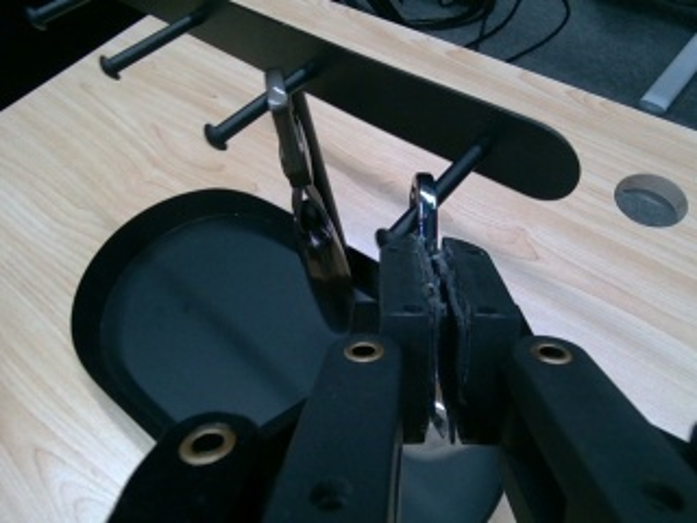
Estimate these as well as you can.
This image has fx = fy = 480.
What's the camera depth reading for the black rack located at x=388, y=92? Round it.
14 cm or so.
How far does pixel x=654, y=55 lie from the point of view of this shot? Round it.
That's 132 cm.
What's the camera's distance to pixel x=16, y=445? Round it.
Roughly 31 cm from the viewpoint.
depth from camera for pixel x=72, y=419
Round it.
31 cm from the camera.
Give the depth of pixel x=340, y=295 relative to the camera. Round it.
The camera is 18 cm from pixel x=340, y=295.
